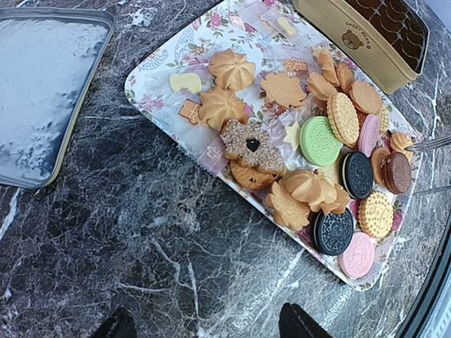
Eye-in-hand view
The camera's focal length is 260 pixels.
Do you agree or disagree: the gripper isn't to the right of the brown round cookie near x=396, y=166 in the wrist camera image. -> agree
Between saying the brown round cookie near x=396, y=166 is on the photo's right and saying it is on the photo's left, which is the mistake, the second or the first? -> the second
